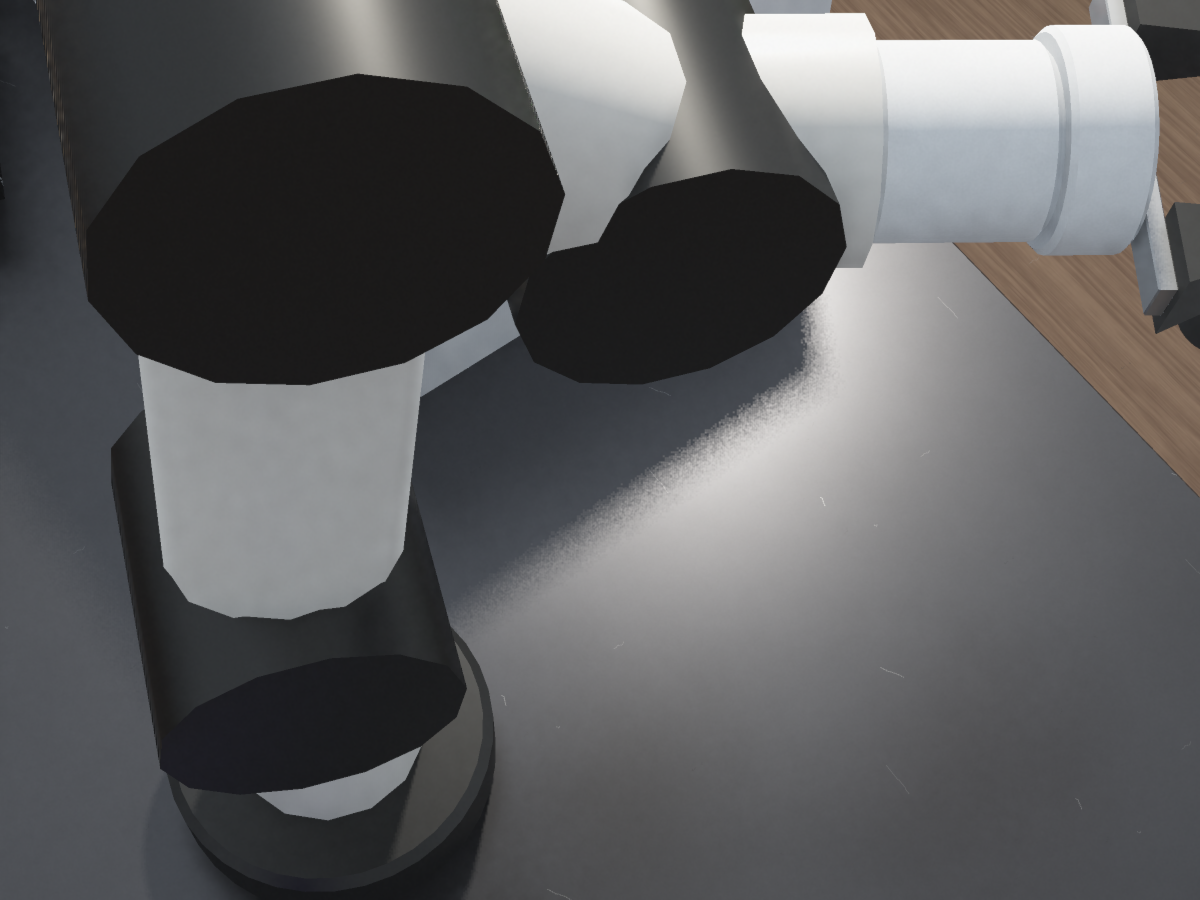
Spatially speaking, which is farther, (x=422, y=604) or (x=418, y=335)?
(x=422, y=604)

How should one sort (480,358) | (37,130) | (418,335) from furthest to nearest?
(37,130) → (480,358) → (418,335)

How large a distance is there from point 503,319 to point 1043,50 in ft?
1.170

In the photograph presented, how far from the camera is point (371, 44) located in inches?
13.29

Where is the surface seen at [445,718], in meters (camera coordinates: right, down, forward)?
(-0.052, 0.090, 0.603)

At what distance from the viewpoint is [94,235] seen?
349 mm

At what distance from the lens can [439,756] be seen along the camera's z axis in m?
0.713

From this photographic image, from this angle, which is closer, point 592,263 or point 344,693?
point 592,263

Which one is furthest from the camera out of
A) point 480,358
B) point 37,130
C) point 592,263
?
point 37,130

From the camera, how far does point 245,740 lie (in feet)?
1.878

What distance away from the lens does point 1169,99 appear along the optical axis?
1.948m

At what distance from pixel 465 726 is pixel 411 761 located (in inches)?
1.05

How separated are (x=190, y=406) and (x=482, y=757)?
0.967 ft

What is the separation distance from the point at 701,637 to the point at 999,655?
12.9 cm

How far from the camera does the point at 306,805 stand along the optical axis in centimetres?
68.8

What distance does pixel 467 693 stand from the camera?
72.7 cm

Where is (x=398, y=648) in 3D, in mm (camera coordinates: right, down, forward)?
(-62, 61, 551)

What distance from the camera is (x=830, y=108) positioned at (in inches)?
20.11

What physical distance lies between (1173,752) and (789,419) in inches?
8.81

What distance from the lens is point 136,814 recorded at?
736 mm

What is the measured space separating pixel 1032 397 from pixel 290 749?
1.367ft

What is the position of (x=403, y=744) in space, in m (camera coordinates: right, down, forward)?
(-0.067, 0.100, 0.612)

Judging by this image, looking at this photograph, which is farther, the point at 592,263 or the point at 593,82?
the point at 592,263
